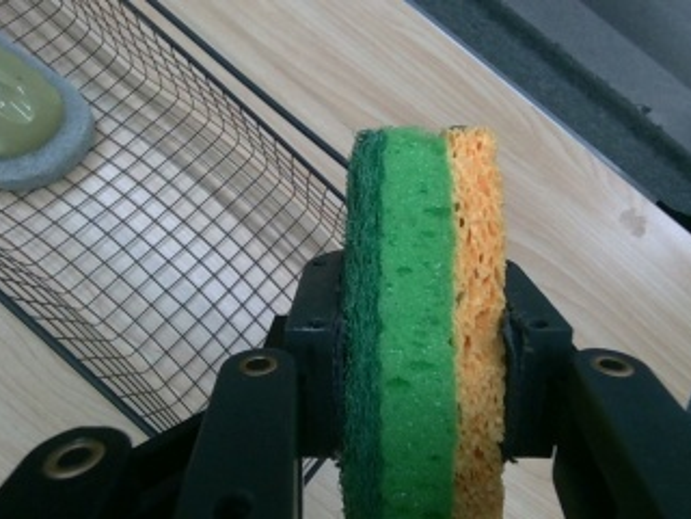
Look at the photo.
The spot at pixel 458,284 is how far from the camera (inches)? That's 2.9 in.
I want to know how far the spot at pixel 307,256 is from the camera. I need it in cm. I'd say 31.9 cm.
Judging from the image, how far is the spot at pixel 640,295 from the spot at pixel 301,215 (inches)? I'd say 10.7 in.
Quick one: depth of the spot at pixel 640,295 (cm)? Close to 35.9 cm.
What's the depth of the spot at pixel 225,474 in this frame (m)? Roughly 0.052 m from the viewpoint.
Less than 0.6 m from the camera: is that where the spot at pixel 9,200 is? Yes
